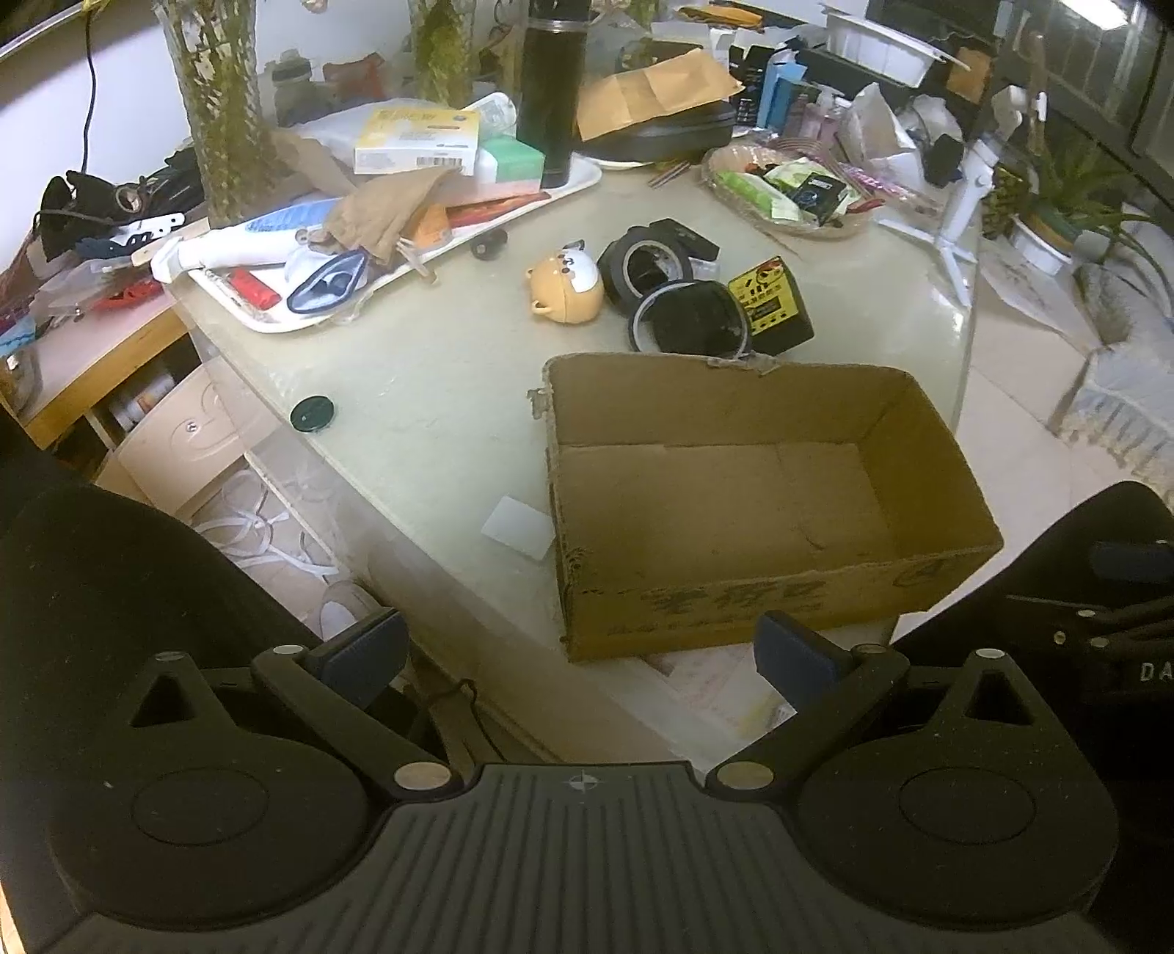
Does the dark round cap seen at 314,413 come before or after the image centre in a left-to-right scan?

before

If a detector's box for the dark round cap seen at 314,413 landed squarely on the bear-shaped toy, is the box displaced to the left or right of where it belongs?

right

